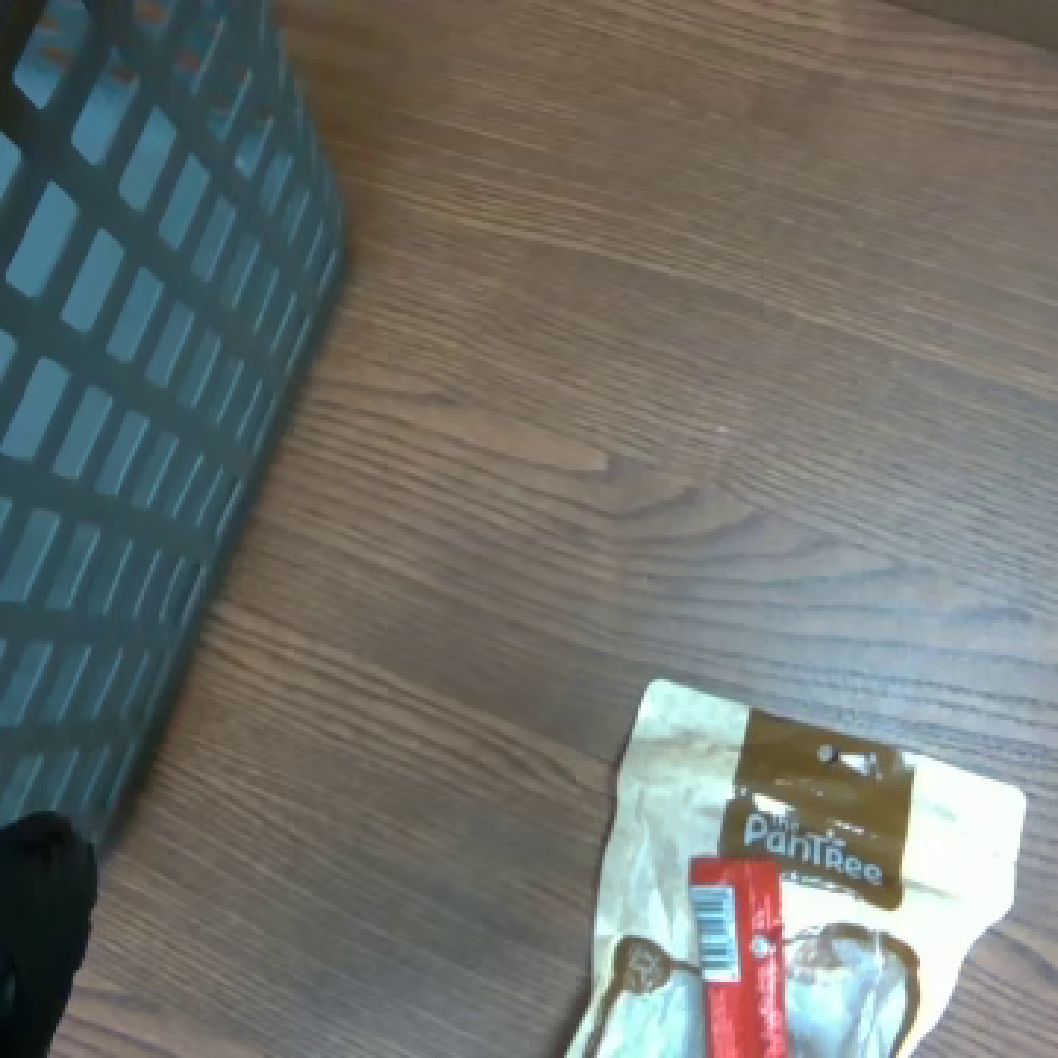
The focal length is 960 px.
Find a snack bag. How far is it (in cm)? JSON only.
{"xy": [806, 865], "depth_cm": 35.6}
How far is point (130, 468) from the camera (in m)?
0.297
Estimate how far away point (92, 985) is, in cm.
39.4
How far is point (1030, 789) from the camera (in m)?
0.381
